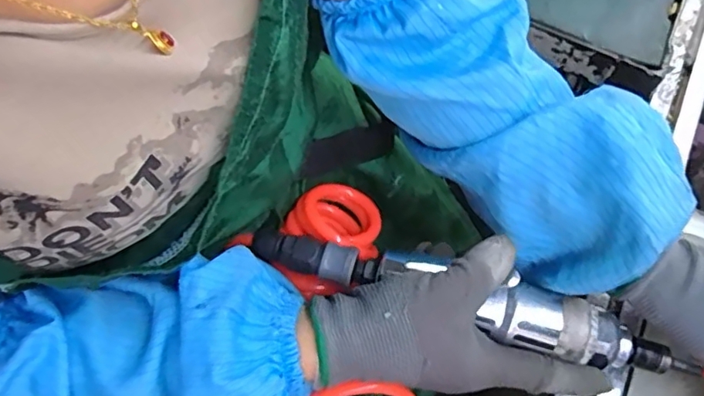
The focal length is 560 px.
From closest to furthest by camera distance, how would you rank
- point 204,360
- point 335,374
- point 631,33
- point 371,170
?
1. point 204,360
2. point 335,374
3. point 371,170
4. point 631,33

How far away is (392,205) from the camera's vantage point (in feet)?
1.40

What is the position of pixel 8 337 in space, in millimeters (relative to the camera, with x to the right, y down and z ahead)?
(-167, 68, 275)

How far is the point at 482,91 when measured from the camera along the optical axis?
30.0 cm

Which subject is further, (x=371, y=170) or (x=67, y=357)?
(x=371, y=170)

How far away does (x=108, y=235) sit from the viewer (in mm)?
246

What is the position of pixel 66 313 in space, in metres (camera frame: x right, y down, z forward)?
(-0.143, 0.057, 0.281)

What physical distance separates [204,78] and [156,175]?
47 millimetres

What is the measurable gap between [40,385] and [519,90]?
0.28m

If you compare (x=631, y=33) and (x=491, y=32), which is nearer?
(x=491, y=32)

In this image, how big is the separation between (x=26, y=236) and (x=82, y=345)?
8.2 centimetres

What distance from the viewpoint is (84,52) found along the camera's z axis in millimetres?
206

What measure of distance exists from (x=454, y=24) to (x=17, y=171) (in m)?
0.21

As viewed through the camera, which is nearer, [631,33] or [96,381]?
[96,381]

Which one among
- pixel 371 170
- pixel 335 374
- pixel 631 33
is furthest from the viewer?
pixel 631 33

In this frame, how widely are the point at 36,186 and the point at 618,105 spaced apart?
10.94 inches

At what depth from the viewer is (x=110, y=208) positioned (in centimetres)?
23.3

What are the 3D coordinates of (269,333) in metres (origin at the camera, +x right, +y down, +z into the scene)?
(-0.044, 0.072, 0.295)

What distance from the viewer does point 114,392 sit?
0.27m

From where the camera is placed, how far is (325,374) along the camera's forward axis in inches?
11.67

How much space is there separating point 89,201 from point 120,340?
0.09 metres

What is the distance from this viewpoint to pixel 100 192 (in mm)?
224

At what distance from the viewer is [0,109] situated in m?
0.19
